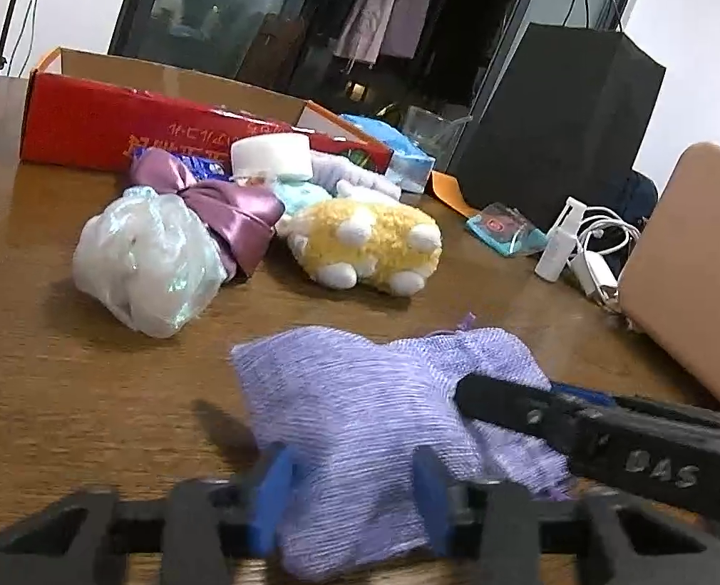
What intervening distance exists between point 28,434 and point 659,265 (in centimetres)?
56.1

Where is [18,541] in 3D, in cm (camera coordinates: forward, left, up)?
(6.8, 5.7, -4.1)

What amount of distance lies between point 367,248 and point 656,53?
115.45 inches

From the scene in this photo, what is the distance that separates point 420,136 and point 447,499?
0.756 meters

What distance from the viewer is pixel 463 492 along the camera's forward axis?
0.105 m

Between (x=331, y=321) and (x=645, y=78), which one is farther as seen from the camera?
(x=645, y=78)

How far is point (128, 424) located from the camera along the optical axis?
6.71 inches

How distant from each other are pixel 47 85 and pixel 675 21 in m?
3.108

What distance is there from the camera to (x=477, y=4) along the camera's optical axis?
315.4 cm

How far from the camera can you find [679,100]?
2.302 m

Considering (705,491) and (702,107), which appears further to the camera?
(702,107)

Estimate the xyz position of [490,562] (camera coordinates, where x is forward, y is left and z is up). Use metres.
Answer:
(0.070, -0.020, -0.040)

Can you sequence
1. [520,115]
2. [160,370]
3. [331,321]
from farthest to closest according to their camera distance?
[520,115] > [331,321] > [160,370]

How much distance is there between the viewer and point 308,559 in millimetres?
133

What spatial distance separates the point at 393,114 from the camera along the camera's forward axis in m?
3.779

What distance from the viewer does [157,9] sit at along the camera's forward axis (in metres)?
1.735

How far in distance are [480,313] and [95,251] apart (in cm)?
28.1

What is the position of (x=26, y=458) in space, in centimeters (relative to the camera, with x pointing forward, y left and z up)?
(13.8, 10.6, -5.1)

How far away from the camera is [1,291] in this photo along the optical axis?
20.3cm

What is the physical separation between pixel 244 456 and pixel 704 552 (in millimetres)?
152

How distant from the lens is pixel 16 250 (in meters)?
0.235

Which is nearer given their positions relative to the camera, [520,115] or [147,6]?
[520,115]

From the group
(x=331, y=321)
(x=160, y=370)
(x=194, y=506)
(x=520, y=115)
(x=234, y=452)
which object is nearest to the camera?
(x=194, y=506)
